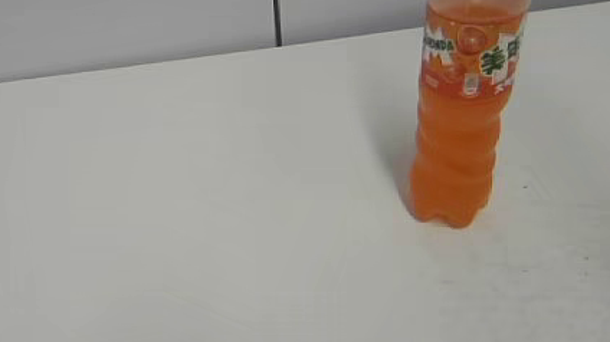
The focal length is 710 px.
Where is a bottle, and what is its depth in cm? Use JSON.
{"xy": [463, 96], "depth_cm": 44.6}
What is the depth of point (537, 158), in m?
0.557
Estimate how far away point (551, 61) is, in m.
0.656
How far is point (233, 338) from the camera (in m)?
0.454
